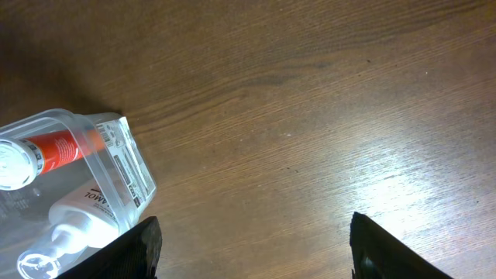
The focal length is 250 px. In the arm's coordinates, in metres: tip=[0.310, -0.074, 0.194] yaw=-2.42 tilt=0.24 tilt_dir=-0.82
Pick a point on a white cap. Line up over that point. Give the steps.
White cap: at (18, 157)
Where the gripper would land: (248, 135)
Gap right in the picture: about -0.147 m
Gap up in the picture: about 0.009 m (as if seen from straight overhead; perspective puts the point's pixel below the landing spot)
Picture right, in the arm's axes = (cos(yaw), sin(yaw)) = (cos(-2.42), sin(-2.42)) = (-0.751, -0.661)
Picture up, in the arm's axes = (-sin(yaw), cos(yaw)) = (0.661, -0.751)
Move = gap right * picture right + gap up * picture up = -0.147 * (-0.751, -0.661) + 0.009 * (0.661, -0.751) = (0.116, 0.090) m
New position = tip + move = (0.310, -0.074) + (0.116, 0.090) = (0.426, 0.016) m
Distance to move = sqrt(0.116^2 + 0.090^2) = 0.147 m
Lined up before moving (within 0.02 m)? 0.147 >= 0.02, so no
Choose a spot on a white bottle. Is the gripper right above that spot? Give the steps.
White bottle: at (85, 225)
Where the gripper would land: (248, 135)
Gap right in the picture: about -0.135 m
Gap up in the picture: about -0.060 m
Picture right, in the arm's axes = (cos(yaw), sin(yaw)) = (cos(-2.42), sin(-2.42)) = (-0.751, -0.661)
Picture up, in the arm's axes = (-sin(yaw), cos(yaw)) = (0.661, -0.751)
Move = gap right * picture right + gap up * picture up = -0.135 * (-0.751, -0.661) + (-0.060) * (0.661, -0.751) = (0.062, 0.134) m
New position = tip + move = (0.310, -0.074) + (0.062, 0.134) = (0.372, 0.060) m
Distance to move = sqrt(0.062^2 + 0.134^2) = 0.148 m
Lined up (within 0.02 m)? 0.148 >= 0.02, so no
